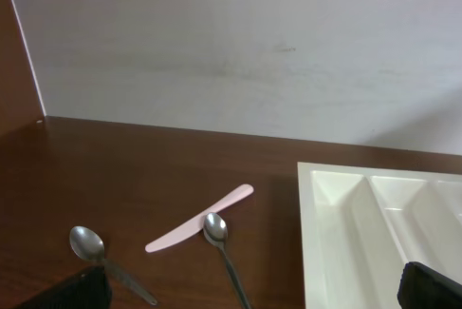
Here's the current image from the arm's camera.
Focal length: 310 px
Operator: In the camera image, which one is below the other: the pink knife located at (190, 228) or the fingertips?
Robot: In the camera image, the fingertips are below the pink knife located at (190, 228).
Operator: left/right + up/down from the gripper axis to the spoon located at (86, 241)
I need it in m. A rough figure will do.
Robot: To center the spoon located at (86, 241) on the tool axis, the gripper moves 0.18 m to the left and 0.13 m down.
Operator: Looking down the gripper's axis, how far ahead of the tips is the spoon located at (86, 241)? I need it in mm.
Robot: 184 mm more.
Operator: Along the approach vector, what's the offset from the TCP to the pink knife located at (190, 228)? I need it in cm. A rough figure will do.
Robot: I'd say 23 cm.
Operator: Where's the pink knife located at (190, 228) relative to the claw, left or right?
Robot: Left, as far as I can tell.
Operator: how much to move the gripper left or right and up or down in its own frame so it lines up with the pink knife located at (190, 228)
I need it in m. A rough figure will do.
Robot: Move the gripper 0.08 m to the left and 0.15 m down.
